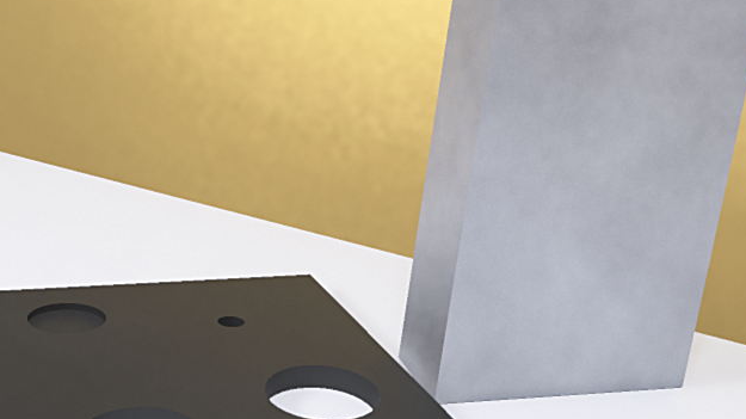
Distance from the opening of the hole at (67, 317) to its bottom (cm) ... 0.4
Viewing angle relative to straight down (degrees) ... 73
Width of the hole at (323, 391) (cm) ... 5.3
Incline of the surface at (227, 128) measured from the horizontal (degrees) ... 90
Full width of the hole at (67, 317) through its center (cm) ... 3.6
